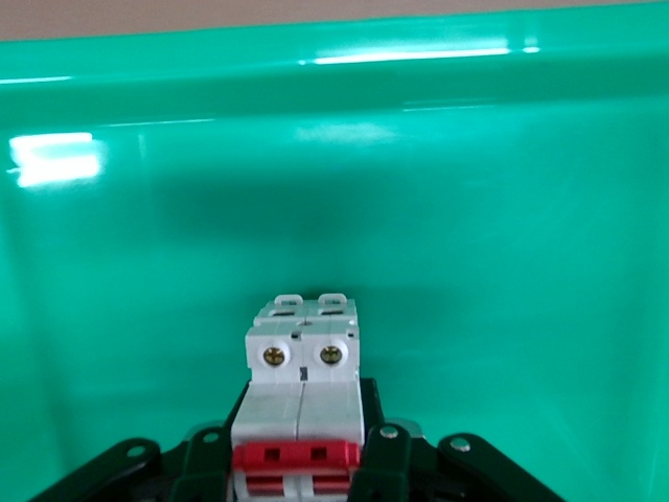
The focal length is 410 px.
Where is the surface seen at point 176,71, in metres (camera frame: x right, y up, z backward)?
(-0.055, 0.062, -0.136)

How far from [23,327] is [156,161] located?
9.8cm

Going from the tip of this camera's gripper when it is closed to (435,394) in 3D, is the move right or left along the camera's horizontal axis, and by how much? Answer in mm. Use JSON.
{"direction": "right", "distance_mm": 56}

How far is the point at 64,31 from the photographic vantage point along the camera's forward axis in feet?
0.495

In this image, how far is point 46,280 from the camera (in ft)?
0.576

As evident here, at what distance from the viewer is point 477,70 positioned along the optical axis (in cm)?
14.0

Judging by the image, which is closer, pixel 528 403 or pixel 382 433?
pixel 382 433

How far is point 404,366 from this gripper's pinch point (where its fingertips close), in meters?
0.045

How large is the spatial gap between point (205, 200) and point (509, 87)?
0.124m

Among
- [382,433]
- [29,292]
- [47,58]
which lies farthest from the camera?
[29,292]

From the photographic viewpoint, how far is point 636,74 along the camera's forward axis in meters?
0.138

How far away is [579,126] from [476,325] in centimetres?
8.9

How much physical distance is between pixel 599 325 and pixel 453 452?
109mm

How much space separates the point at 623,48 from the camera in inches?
5.22

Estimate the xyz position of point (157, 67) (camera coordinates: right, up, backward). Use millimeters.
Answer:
(-61, 63, -137)

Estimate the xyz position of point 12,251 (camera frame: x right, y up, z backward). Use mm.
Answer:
(-138, 0, -170)

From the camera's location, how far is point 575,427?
0.186 m

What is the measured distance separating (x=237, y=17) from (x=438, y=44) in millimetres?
74

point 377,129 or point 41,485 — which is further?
point 41,485

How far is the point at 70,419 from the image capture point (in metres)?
0.193

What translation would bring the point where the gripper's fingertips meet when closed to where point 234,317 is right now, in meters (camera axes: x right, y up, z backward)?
(-0.034, 0.031, -0.014)

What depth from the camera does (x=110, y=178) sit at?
16.4 centimetres

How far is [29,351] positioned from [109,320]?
0.128 ft

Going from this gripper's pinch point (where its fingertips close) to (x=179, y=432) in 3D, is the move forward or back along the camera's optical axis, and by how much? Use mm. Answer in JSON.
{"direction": "forward", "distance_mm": 30}

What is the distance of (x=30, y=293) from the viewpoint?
0.177 meters

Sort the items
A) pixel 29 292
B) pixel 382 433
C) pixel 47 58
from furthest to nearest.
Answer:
pixel 29 292
pixel 47 58
pixel 382 433

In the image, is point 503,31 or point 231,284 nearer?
point 503,31
